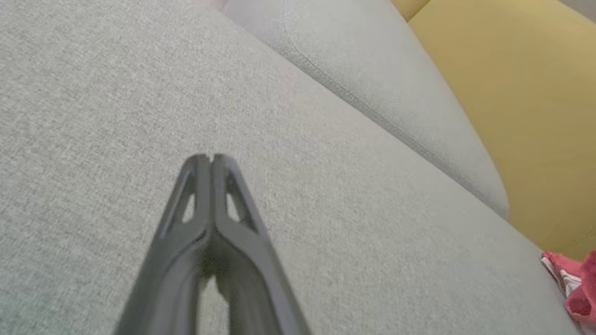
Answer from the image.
Along the viewing axis, the surface at (469,132) lies beyond the surface at (257,239) by 81 cm.
Along the viewing axis, the surface at (424,291) lies beyond the surface at (103,9) by 5 cm.
Along the viewing axis, the surface at (563,232) lies beyond the surface at (179,273) by 74 cm.
